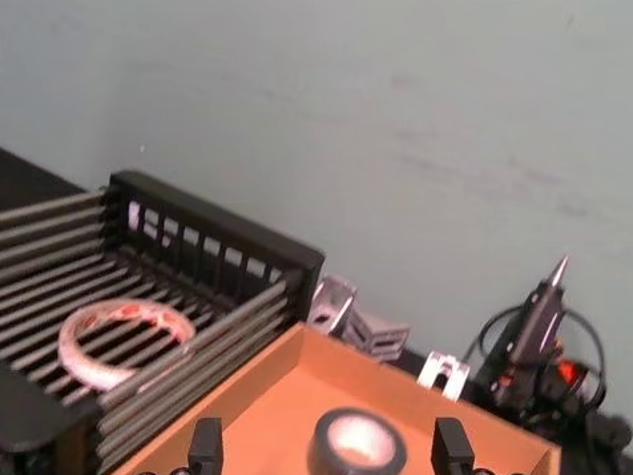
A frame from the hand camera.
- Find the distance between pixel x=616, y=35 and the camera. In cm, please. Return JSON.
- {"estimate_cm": 36.2}
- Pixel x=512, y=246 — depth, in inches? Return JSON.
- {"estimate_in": 16.8}
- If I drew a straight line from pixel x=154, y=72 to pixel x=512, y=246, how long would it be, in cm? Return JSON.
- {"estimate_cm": 40.1}
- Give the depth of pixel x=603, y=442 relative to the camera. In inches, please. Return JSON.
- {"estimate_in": 14.6}
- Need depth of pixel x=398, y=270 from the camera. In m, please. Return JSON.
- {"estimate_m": 0.480}
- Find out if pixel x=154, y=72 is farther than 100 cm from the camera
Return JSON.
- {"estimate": false}
